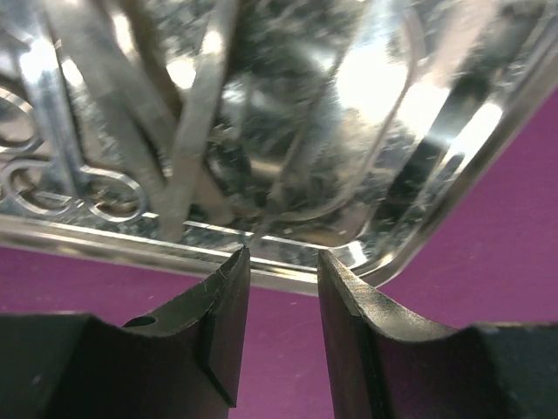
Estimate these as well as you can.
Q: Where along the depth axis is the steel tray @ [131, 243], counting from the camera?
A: 15.4 cm
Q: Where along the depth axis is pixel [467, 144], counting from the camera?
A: 12.5 cm
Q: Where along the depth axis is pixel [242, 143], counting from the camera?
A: 12.3 cm
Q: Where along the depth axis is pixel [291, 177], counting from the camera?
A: 13.4 cm
